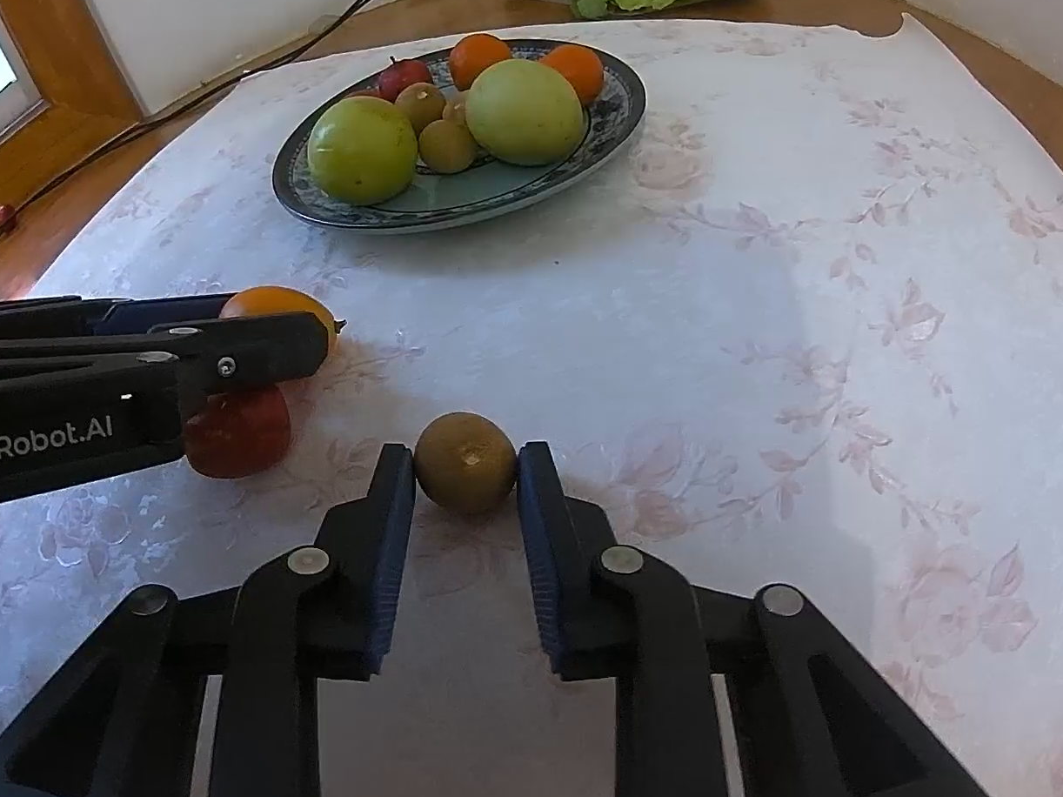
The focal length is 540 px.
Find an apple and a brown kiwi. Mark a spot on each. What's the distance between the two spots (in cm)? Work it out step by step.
Apple: at (242, 434), depth ≈ 13.1 cm
Brown kiwi: at (465, 462), depth ≈ 11.2 cm
Difference across the image ≈ 5.9 cm
Depth difference = 13.1 - 11.2 = 1.9 cm
Straight-line distance = √(difference across the image² + depth difference²) = √(5.9² + 1.9²) = 6.2 cm
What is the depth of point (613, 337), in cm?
15.3
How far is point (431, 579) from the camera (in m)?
0.117
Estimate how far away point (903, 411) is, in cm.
11.0
